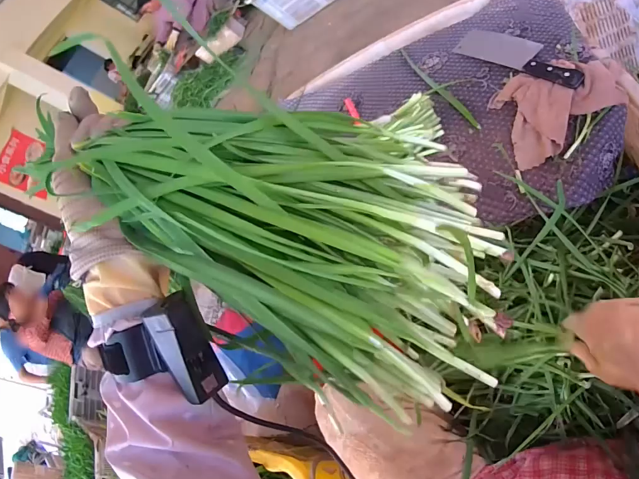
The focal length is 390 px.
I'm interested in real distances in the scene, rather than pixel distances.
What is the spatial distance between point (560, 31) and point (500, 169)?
30.1 cm

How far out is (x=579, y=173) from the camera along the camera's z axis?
398mm

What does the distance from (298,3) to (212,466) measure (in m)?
2.351

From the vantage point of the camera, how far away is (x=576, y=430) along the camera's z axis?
341mm

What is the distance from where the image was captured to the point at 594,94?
398 mm

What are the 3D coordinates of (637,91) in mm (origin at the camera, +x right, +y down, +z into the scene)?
(426, -227, 377)

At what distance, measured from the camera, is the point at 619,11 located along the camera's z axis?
52.9 cm

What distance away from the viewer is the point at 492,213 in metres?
0.466

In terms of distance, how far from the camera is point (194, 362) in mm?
223

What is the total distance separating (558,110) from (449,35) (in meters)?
0.314

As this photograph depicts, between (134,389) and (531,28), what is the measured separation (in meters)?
0.728

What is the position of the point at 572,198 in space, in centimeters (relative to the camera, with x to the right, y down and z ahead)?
(30.4, -5.7, 39.8)

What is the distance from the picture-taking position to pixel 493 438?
0.451m

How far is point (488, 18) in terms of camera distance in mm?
599

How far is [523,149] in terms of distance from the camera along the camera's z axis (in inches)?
18.00

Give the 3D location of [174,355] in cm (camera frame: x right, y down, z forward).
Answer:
(-9.0, 6.7, 21.6)
